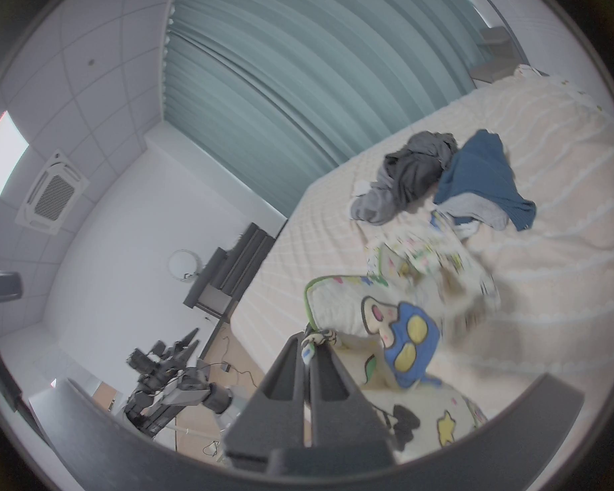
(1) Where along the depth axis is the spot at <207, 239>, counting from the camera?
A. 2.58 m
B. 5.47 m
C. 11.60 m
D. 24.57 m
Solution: A.
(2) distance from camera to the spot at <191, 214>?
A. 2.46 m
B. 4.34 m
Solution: A.
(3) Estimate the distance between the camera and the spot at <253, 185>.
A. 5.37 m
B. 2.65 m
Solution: B.
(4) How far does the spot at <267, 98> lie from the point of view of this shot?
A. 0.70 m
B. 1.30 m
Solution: B.
